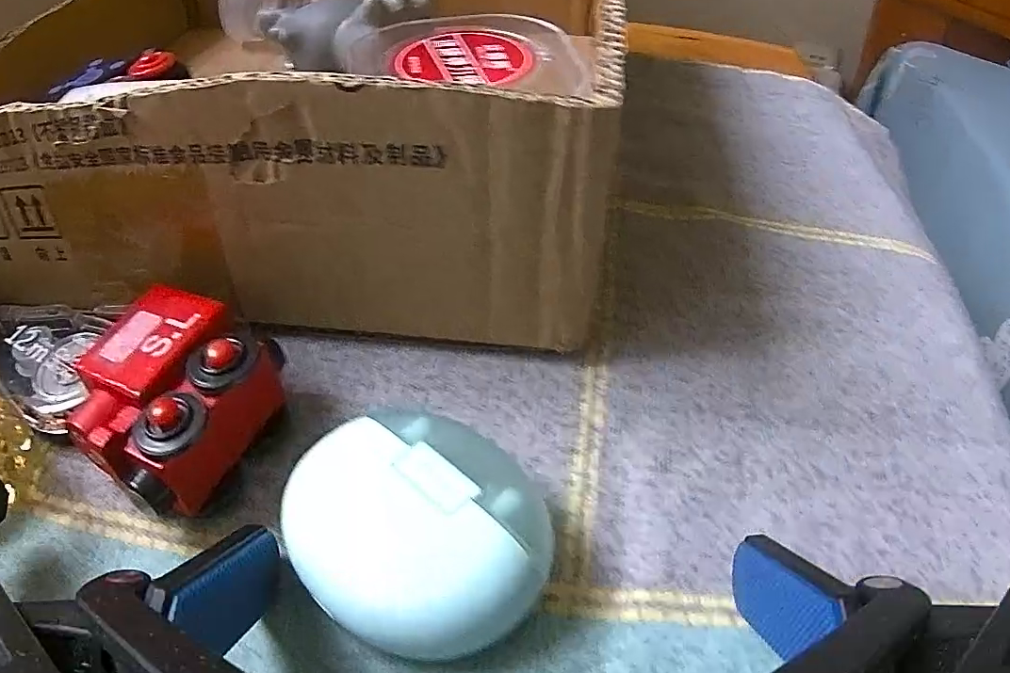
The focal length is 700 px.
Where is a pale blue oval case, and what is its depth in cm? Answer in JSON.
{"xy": [420, 531], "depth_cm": 13.0}
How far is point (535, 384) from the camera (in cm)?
18.7
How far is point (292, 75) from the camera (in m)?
0.136
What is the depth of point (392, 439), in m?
0.133
